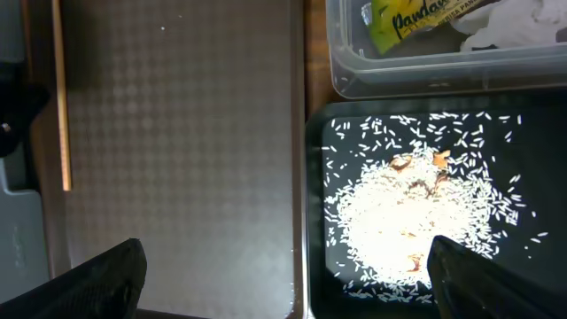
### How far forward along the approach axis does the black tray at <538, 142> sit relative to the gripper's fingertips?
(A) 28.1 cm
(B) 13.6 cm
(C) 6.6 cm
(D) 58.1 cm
B

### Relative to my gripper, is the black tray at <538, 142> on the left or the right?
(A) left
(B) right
B

